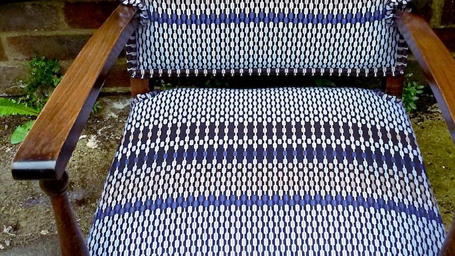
Q: Give me the direct distance from the armchair at x=266, y=148 to the seat cushion at x=266, y=220.
1. 53.2 centimeters 2. 25.1 centimeters 3. 11.9 centimeters 4. 5.6 centimeters
A: 3
